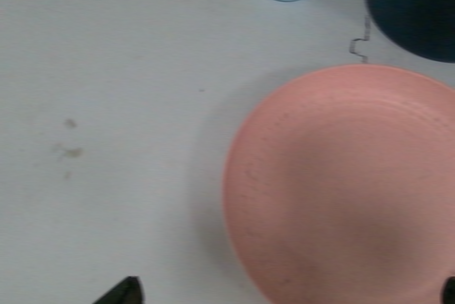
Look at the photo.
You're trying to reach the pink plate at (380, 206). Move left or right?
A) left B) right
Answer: B
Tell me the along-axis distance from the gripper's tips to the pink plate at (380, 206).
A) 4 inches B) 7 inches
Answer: B
